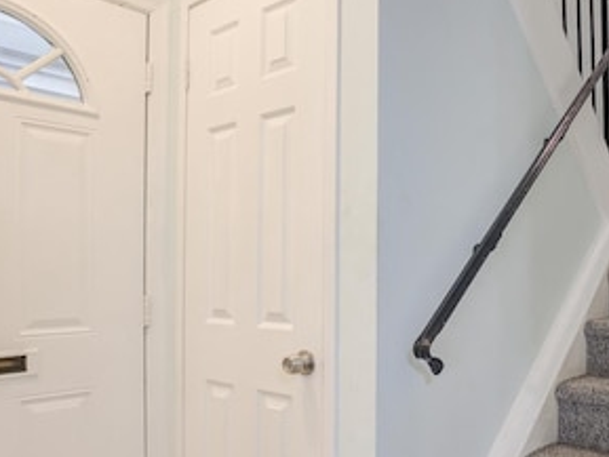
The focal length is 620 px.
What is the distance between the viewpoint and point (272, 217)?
1.80 meters

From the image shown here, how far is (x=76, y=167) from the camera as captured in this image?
6.80ft

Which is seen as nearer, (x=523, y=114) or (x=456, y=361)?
(x=456, y=361)

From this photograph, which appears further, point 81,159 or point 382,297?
point 81,159

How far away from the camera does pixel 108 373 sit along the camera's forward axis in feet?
6.88

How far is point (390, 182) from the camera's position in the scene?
4.89 ft

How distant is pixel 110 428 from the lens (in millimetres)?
2081

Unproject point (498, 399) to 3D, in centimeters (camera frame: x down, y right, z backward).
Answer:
(50, 57, -172)

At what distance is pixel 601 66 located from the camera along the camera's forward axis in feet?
6.95

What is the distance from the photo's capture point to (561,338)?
1916 millimetres

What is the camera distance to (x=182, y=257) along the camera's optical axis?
7.01ft

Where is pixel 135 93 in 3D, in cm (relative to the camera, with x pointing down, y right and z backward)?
(-44, -54, -221)

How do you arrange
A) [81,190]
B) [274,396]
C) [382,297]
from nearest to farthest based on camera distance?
[382,297] → [274,396] → [81,190]

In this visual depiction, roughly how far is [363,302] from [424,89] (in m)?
0.57

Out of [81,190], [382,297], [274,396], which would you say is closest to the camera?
[382,297]

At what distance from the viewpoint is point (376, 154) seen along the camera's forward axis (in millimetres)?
1479

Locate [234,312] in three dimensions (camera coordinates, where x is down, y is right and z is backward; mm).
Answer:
(259, -196, -1908)

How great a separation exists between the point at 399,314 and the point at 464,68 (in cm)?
73

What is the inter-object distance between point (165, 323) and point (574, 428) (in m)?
1.40

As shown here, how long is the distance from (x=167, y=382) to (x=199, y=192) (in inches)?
25.8

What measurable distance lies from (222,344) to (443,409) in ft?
2.39

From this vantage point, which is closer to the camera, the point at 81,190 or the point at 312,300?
the point at 312,300

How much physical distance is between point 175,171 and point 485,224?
3.48ft
